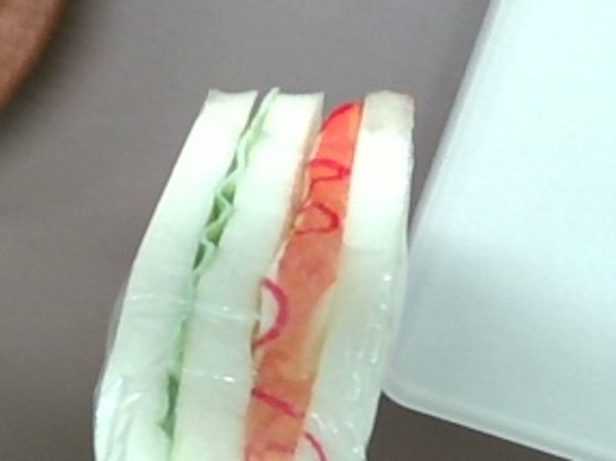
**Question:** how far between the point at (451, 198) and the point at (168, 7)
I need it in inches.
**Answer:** Roughly 7 in.

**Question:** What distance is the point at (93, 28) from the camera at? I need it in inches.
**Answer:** Roughly 18 in.

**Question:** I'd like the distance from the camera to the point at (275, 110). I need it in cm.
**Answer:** Roughly 18 cm.

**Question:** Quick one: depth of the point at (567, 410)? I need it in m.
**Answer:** Roughly 0.49 m.

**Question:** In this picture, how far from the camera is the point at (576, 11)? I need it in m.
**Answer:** Roughly 0.45 m.

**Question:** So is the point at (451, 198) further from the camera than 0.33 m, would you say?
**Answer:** Yep.

